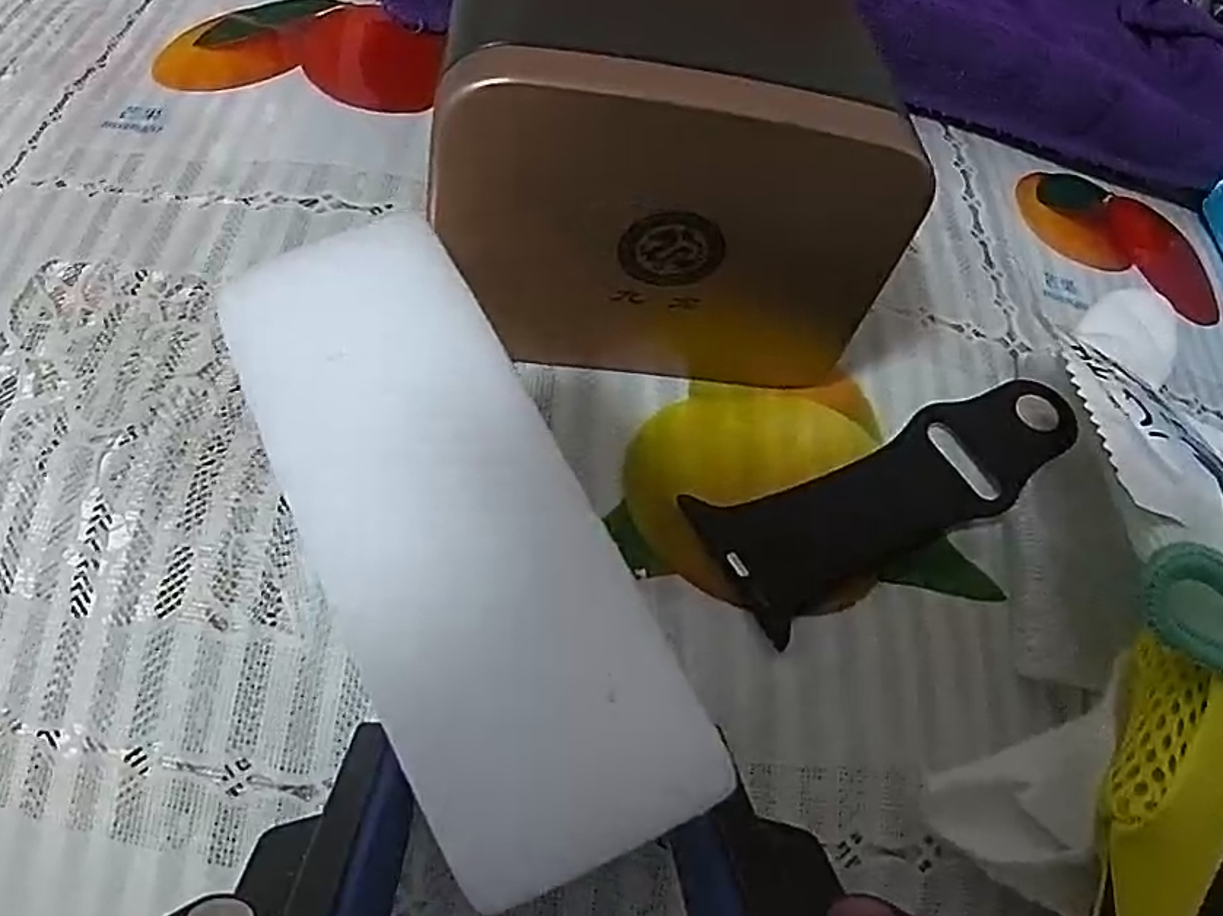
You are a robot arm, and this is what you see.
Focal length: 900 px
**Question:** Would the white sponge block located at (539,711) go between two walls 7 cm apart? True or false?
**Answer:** True

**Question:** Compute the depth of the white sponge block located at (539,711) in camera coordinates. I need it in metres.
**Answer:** It's 0.088 m away.

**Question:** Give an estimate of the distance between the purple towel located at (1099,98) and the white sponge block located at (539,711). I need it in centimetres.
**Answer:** About 26.0 cm, straight-line.

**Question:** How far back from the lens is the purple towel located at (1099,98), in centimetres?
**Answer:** Its depth is about 21.4 cm.

